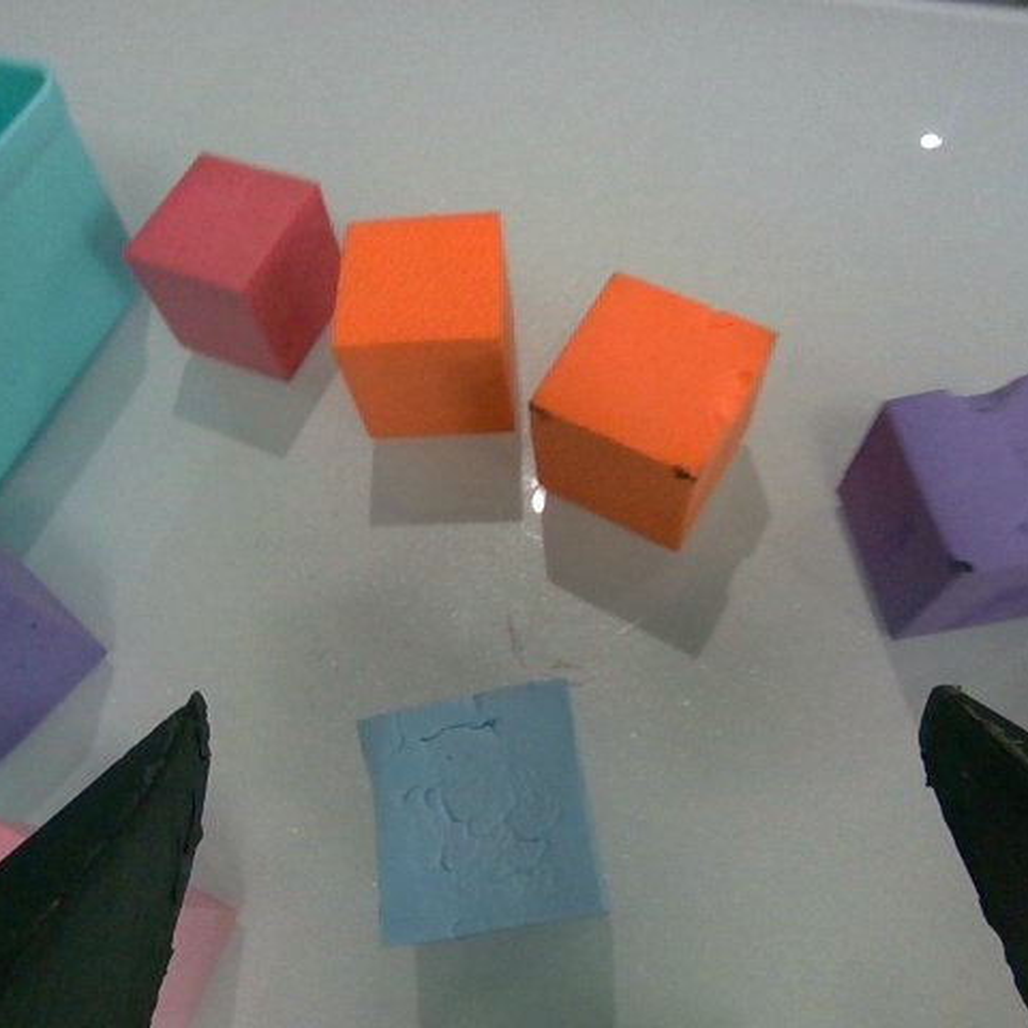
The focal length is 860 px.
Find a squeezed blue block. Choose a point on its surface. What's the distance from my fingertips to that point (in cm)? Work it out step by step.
Where the fingertips would meet: pixel (526, 716), depth ≈ 10.0 cm
Squeezed blue block: pixel (480, 797), depth ≈ 22.6 cm
Ahead = object depth - fingertip depth = 22.6 - 10.0 = 12.6 cm
Right of the fingertips ≈ -0.2 cm
Down from the fingertips ≈ 5.0 cm
Total distance = √(ahead² + right² + down²) = √(12.6² + (-0.2)² + 5.0²) = 13.6 cm
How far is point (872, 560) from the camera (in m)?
0.296
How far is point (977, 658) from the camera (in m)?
0.290
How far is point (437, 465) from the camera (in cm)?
35.2
